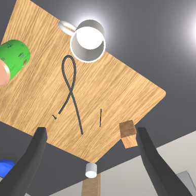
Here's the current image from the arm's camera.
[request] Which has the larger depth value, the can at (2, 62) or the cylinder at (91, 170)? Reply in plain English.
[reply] Comparing how far the can at (2, 62) and the cylinder at (91, 170) are from the camera, the farther is the cylinder.
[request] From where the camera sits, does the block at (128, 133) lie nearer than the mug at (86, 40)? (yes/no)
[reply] no
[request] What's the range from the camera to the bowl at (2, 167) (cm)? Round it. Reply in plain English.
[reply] Looking through the camera, the bowl at (2, 167) is about 67 centimeters away.
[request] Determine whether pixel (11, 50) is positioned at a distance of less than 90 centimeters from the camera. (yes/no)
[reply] yes
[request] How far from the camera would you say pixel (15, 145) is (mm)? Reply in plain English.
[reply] Along the camera's viewing axis, pixel (15, 145) is 615 millimeters out.
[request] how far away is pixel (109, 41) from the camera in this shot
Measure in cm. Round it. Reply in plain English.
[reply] The distance between the lens and pixel (109, 41) is 42 centimeters.
